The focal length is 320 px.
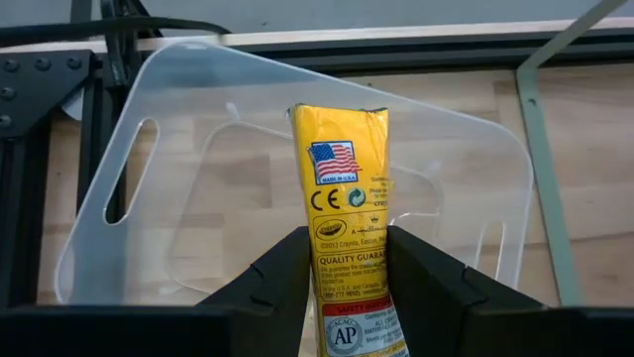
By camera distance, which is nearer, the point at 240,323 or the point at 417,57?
the point at 240,323

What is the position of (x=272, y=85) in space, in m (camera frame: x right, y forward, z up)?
(-0.036, 0.245, 0.073)

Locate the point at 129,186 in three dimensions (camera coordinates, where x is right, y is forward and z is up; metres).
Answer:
(-0.137, 0.228, -0.004)

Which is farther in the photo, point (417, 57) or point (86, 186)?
point (417, 57)

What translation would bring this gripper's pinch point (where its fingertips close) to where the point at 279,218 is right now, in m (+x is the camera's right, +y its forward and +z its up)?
(-0.038, 0.117, -0.007)

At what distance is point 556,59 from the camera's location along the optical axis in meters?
0.248

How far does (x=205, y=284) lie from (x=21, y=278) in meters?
0.113

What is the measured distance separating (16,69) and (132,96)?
7.5 centimetres

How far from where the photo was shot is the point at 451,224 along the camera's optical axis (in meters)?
0.229

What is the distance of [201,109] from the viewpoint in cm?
24.0

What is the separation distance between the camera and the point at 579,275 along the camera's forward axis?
225mm

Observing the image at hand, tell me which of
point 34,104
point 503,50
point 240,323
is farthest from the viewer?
point 503,50

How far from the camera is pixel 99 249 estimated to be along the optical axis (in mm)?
216

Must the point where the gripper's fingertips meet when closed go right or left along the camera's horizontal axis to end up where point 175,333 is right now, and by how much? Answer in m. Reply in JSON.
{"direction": "left", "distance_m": 0.026}

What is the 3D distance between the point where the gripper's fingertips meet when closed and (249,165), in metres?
0.142

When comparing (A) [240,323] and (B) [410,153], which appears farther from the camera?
(B) [410,153]

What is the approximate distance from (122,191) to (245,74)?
123 millimetres

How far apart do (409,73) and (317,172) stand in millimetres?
184

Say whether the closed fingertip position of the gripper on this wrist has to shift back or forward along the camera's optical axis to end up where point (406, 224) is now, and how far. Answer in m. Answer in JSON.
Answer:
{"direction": "forward", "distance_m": 0.118}

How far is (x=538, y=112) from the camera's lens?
246 millimetres

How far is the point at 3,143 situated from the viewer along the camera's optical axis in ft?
0.693

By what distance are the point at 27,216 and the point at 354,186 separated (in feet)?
0.760

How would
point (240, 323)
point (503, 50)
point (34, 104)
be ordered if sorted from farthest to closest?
1. point (503, 50)
2. point (34, 104)
3. point (240, 323)

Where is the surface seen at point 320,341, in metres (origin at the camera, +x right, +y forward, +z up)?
(0.000, 0.098, -0.049)

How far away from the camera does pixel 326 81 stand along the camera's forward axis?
0.247 m

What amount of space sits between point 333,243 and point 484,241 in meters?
0.173

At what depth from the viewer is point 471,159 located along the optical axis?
0.782 ft
